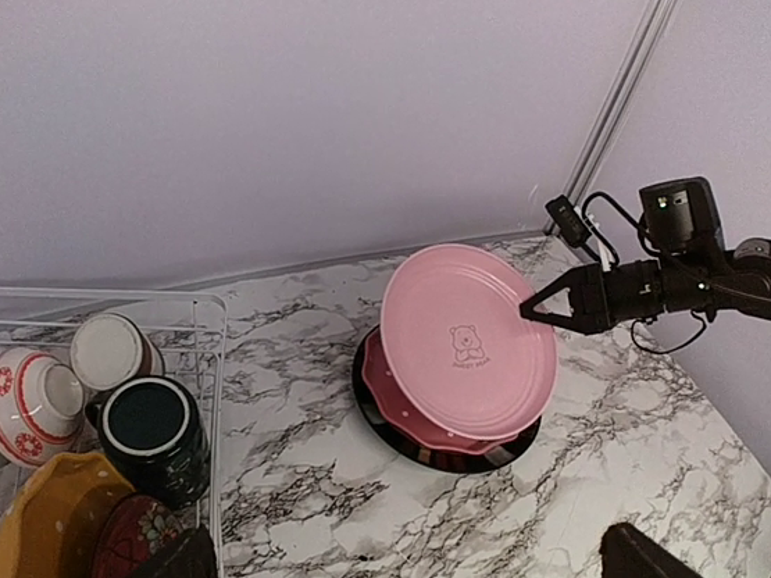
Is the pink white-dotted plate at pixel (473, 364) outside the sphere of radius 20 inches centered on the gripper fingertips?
No.
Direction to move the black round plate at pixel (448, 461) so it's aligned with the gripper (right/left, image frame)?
left
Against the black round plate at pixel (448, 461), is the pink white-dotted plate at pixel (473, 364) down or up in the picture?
up
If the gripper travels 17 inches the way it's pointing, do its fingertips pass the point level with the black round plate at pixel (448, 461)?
Yes.
